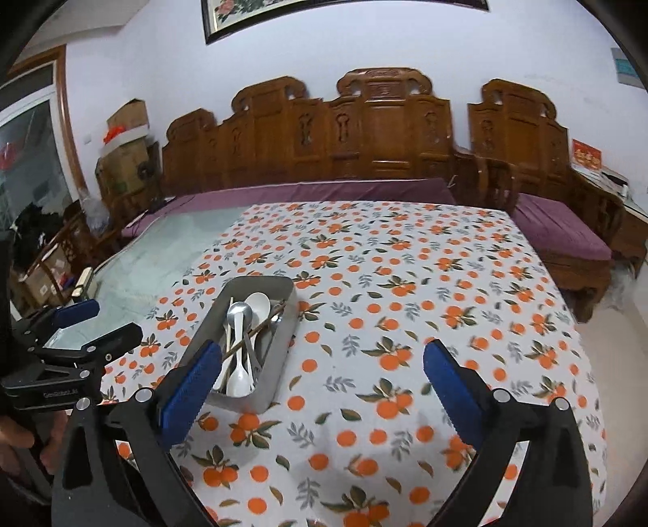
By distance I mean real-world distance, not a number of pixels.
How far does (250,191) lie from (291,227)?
0.871 m

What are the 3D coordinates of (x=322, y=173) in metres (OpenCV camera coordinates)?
(0.002, -0.565, 1.335)

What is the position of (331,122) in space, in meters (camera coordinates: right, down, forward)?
(0.050, -0.841, 1.209)

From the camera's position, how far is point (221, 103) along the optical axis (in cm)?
132.2

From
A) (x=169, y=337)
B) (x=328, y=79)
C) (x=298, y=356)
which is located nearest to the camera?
(x=298, y=356)

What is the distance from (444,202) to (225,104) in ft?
4.930

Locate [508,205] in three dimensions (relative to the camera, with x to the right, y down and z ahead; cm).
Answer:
(63.5, -23.2, 65.4)

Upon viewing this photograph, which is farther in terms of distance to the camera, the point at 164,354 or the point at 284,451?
the point at 164,354

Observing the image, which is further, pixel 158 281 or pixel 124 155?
pixel 124 155

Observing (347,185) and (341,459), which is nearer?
(341,459)

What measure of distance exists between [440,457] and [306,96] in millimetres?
1604

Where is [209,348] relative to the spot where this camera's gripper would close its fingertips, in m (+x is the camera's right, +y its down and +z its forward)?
(-0.052, -0.002, -0.028)

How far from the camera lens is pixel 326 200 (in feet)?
3.550

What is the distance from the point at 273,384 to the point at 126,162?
83.37 inches

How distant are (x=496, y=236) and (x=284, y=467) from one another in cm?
63.3

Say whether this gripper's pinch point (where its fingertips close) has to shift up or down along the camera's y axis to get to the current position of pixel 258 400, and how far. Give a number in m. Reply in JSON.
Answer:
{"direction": "down", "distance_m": 0.107}

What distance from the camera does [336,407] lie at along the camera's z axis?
10.43 inches

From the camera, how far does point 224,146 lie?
144.2 centimetres

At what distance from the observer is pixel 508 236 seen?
0.496 m

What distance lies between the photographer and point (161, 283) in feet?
1.741

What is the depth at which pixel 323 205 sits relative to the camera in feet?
2.440

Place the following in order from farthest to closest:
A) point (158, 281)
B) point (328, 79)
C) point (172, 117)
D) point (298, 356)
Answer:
point (172, 117) > point (328, 79) > point (158, 281) > point (298, 356)

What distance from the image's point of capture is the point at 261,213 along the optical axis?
0.761 meters

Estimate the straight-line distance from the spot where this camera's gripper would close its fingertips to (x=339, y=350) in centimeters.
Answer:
21.5

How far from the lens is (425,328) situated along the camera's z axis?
0.338 m

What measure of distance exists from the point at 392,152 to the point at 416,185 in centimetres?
24.5

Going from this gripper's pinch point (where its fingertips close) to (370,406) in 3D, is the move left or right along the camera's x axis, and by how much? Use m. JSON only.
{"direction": "right", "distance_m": 0.055}
